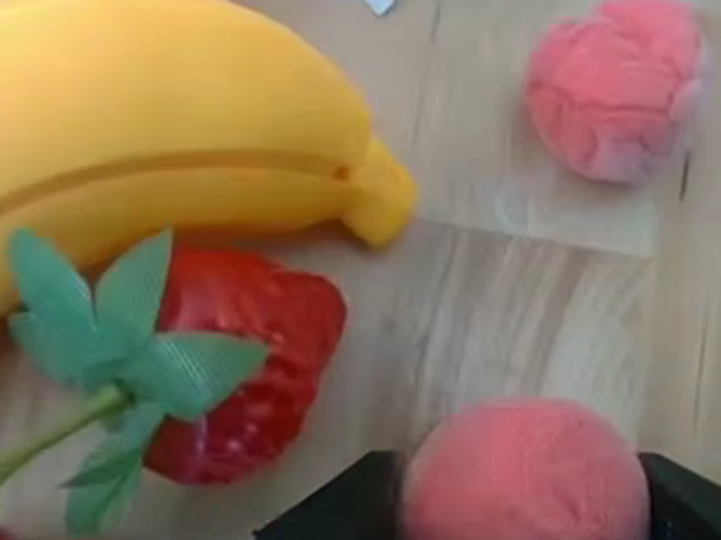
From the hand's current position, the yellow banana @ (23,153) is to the left.
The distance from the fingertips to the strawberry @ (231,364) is 0.050 m.
